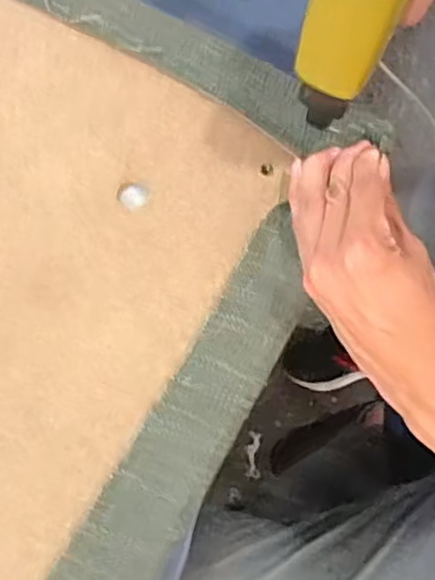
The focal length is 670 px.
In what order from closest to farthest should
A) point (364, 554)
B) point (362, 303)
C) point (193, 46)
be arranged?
point (362, 303) → point (193, 46) → point (364, 554)

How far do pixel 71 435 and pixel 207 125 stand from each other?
7.82 inches

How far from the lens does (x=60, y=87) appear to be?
0.424m

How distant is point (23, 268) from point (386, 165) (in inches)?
8.74

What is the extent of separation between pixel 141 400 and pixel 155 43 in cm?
22.6

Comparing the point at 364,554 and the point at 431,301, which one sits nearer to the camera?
the point at 431,301

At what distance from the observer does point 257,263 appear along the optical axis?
39.5 cm

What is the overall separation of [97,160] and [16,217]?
0.059 m

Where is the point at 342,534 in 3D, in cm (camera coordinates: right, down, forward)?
(9.4, 17.8, 51.4)

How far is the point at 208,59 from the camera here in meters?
0.419

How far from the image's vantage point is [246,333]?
0.389 meters

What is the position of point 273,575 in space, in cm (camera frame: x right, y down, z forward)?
(4.2, 20.1, 50.5)

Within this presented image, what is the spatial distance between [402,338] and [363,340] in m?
0.022

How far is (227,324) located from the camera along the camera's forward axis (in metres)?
0.390

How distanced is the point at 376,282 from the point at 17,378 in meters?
0.207

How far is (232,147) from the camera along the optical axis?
0.412 meters

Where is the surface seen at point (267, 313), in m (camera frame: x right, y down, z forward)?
(0.030, 0.012, 0.391)

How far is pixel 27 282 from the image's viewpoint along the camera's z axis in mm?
402

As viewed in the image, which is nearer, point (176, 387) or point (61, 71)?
point (176, 387)

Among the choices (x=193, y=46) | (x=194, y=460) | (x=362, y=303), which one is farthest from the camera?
(x=193, y=46)

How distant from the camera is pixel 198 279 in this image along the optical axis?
398 mm

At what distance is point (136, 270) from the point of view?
401mm

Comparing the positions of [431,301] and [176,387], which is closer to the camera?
[431,301]
